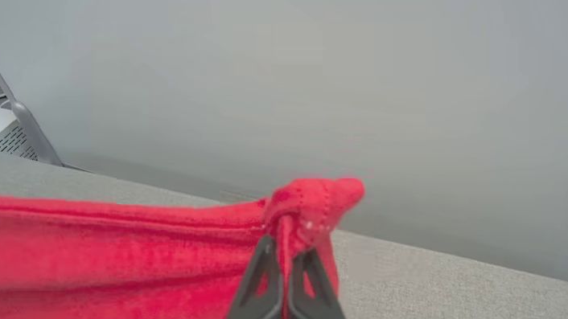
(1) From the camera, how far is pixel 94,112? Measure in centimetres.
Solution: 70.6 centimetres
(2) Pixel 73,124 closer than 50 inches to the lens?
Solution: yep
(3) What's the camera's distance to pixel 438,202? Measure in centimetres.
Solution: 55.2 centimetres
